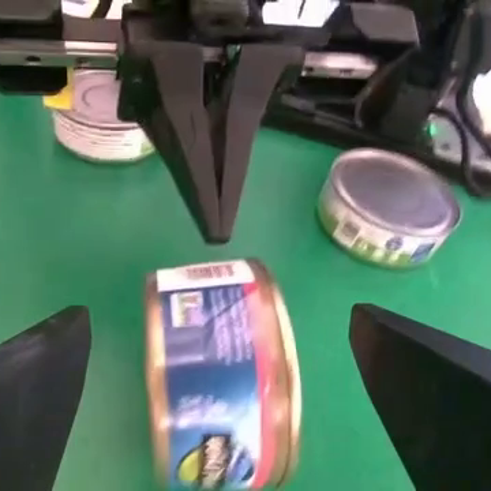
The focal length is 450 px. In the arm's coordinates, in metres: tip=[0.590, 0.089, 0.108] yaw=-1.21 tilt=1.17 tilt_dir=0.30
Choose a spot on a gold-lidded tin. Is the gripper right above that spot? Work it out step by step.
Gold-lidded tin: at (222, 373)
Where the gripper would land: (209, 366)
Offset right in the image ≈ 0.004 m
Offset up in the image ≈ -0.001 m
Image right, in the arm's axes = (cos(yaw), sin(yaw)) = (cos(-1.21), sin(-1.21)) = (0.353, -0.936)
Image up, in the arm's axes = (-sin(yaw), cos(yaw)) = (0.936, 0.353)
Move = offset right × image right + offset up × image up = 0.004 × (0.353, -0.936) + (-0.001) × (0.936, 0.353) = (0.000, -0.004) m
Target = tip + move = (0.590, 0.089) + (0.000, -0.004) = (0.590, 0.085) m
Distance to move = √(0.000² + (-0.004)²) = 0.004 m
Lined up (within 0.02 m)? 0.004 < 0.02, so yes
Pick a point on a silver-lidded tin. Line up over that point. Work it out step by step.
Silver-lidded tin: at (389, 210)
Where the gripper would land: (209, 366)
Offset right in the image ≈ 0.126 m
Offset up in the image ≈ 0.145 m
Image right, in the arm's axes = (cos(yaw), sin(yaw)) = (cos(-1.21), sin(-1.21)) = (0.353, -0.936)
Image up, in the arm's axes = (-sin(yaw), cos(yaw)) = (0.936, 0.353)
Move = offset right × image right + offset up × image up = 0.126 × (0.353, -0.936) + 0.145 × (0.936, 0.353) = (0.180, -0.067) m
Target = tip + move = (0.590, 0.089) + (0.180, -0.067) = (0.770, 0.022) m
Distance to move = √(0.180² + (-0.067)²) = 0.192 m
Lined up before the move (within 0.02 m)? 0.192 ≥ 0.02, so no
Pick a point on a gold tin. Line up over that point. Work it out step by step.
Gold tin: at (272, 321)
Where the gripper would land: (209, 366)
Offset right in the image ≈ 0.018 m
Offset up in the image ≈ 0.014 m
Image right, in the arm's axes = (cos(yaw), sin(yaw)) = (cos(-1.21), sin(-1.21)) = (0.353, -0.936)
Image up, in the arm's axes = (-sin(yaw), cos(yaw)) = (0.936, 0.353)
Move = offset right × image right + offset up × image up = 0.018 × (0.353, -0.936) + 0.014 × (0.936, 0.353) = (0.019, -0.012) m
Target = tip + move = (0.590, 0.089) + (0.019, -0.012) = (0.609, 0.077) m
Distance to move = √(0.019² + (-0.012)²) = 0.022 m
Lined up before the move (within 0.02 m)? 0.022 ≥ 0.02, so no
